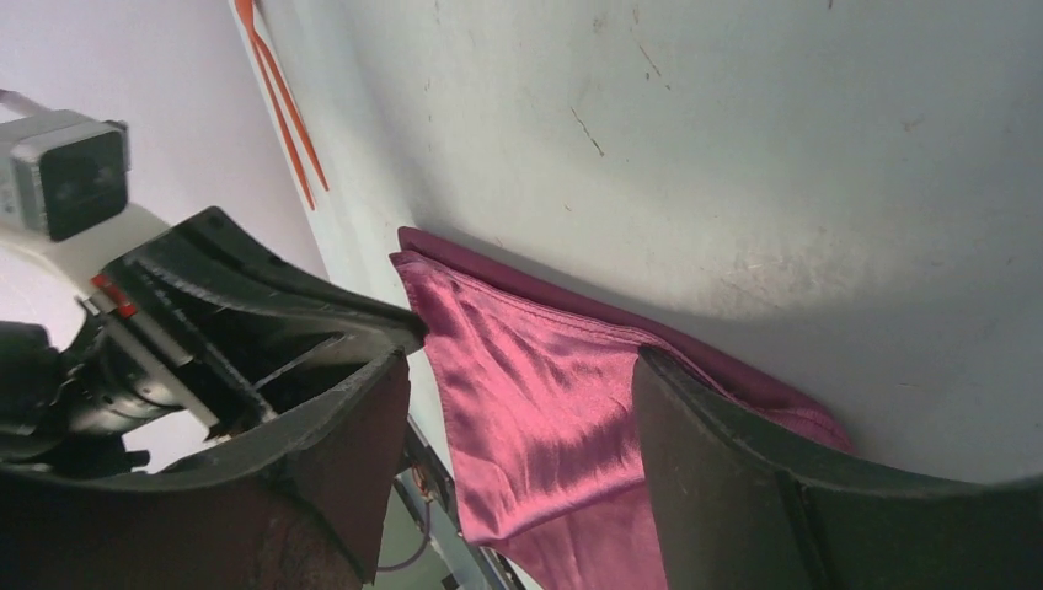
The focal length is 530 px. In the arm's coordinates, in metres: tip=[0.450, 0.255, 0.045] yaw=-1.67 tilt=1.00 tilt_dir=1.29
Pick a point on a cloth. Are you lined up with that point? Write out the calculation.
Cloth: at (530, 347)
Where the gripper would land if lowered straight down: (595, 318)
Gap right in the image ~ -0.032 m
Gap up in the image ~ -0.041 m
Image right, in the arm's axes = (cos(yaw), sin(yaw)) = (cos(-1.67), sin(-1.67)) = (-0.099, -0.995)
Image up, in the arm's axes = (-sin(yaw), cos(yaw)) = (0.995, -0.099)
Move = gap right * image right + gap up * image up = -0.032 * (-0.099, -0.995) + (-0.041) * (0.995, -0.099) = (-0.038, 0.036) m
Target = tip + move = (0.450, 0.255) + (-0.038, 0.036) = (0.412, 0.291) m
Length of the move = sqrt((-0.038)**2 + 0.036**2) = 0.052 m
Lined up (within 0.02 m)? 0.052 >= 0.02, so no
